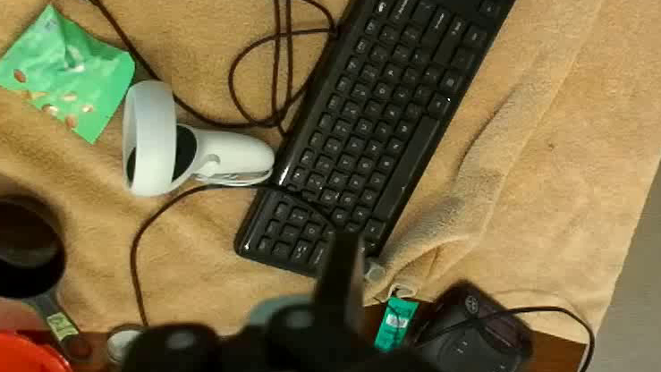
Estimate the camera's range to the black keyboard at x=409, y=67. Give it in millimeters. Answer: I'd estimate 604 millimeters.
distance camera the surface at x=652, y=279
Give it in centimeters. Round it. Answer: It's 197 centimeters away.
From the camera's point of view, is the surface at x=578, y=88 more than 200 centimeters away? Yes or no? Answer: No
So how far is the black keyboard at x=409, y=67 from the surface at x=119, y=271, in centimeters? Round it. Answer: Straight line: 33 centimeters.
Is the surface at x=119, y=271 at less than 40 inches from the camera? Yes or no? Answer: Yes
